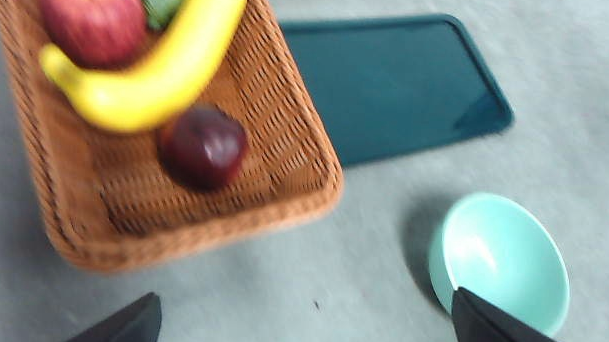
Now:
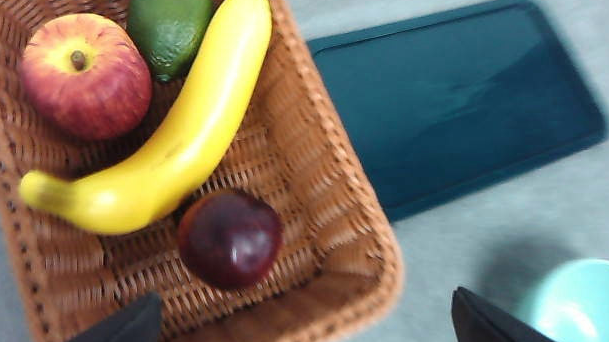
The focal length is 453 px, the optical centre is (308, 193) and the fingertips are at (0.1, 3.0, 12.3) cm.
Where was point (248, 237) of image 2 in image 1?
[222, 136]
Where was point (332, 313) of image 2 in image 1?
[284, 203]
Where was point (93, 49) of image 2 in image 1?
out of view
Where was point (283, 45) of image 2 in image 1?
[253, 8]
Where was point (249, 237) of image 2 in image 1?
[222, 137]
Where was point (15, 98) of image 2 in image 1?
[31, 17]
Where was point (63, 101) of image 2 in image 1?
[76, 16]
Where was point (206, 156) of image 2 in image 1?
[187, 84]
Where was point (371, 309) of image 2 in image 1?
[316, 205]
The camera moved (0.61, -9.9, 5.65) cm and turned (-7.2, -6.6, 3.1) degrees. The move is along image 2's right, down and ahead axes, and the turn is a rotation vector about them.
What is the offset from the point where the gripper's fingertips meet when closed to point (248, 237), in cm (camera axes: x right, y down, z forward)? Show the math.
In image 1: (222, 136)
Lens distortion: small
Corrected for the turn = (222, 136) rotated by (7.2, 6.6, -3.1) degrees = (269, 82)
Parallax in y = 82 - 237 = -155 px
Pixels from centre = 82 - 193 = -111 px
Depth = (focal length · move down - pixels from centre · move ahead) / parallax = (453 · (-9.9) - (-111) · 5.65) / (-155) = (-4484.7 - (-627.15)) / (-155) = -3857.55 / (-155) = 24.9 cm
Right of the camera = (x - centre x) · depth / focal length = (248 - 308) · 24.9 / 453 = -3.3 cm
Down from the camera = (y - centre y) · depth / focal length = (237 - 193) · 24.9 / 453 = 2.4 cm
From the fingertips = (right, down, depth) - fingertips = (-3.3, 2.4, 24.9) - (0.1, 3.0, 12.3) = (-3.4, -0.6, 12.6) cm
Between the fingers? no
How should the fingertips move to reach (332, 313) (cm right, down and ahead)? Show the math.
In image 1: (284, 203)
Lens distortion: small
Corrected for the turn = (284, 203) rotated by (7.2, 6.6, -3.1) degrees = (335, 146)
Parallax in y = 146 - 313 = -167 px
Pixels from centre = 146 - 193 = -47 px
Depth = (focal length · move down - pixels from centre · move ahead) / parallax = (453 · (-9.9) - (-47) · 5.65) / (-167) = (-4484.7 - (-265.55)) / (-167) = -4219.15 / (-167) = 25.3 cm
Right of the camera = (x - centre x) · depth / focal length = (332 - 308) · 25.3 / 453 = 1.3 cm
Down from the camera = (y - centre y) · depth / focal length = (313 - 193) · 25.3 / 453 = 6.7 cm
From the fingertips = (right, down, depth) - fingertips = (1.3, 6.7, 25.3) - (0.1, 3.0, 12.3) = (1.2, 3.7, 13.0) cm
Between the fingers? no
